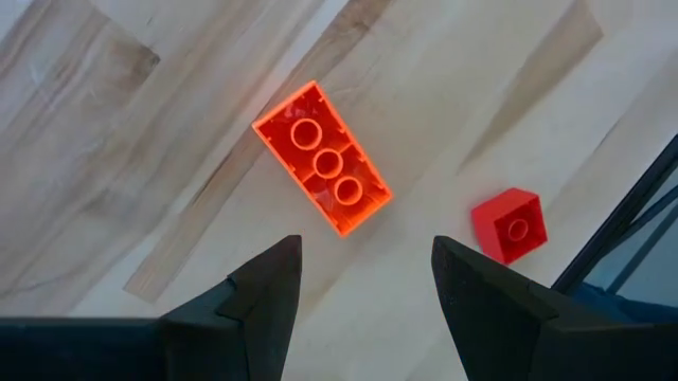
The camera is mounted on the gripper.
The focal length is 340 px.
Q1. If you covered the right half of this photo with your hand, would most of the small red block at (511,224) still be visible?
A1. No.

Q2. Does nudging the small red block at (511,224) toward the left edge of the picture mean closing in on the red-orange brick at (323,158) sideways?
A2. Yes.

